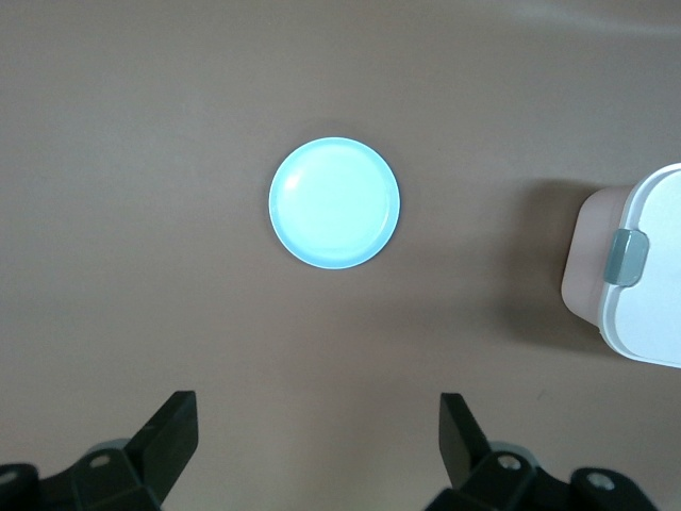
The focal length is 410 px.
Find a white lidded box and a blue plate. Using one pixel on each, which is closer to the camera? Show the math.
White lidded box: pixel (652, 287), depth ≈ 47.7 cm
Blue plate: pixel (334, 201), depth ≈ 59.9 cm
Depths: 47.7 < 59.9
Closer to the camera: white lidded box
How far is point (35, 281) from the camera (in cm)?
60.6
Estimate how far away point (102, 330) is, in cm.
62.0
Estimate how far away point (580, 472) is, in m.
0.101
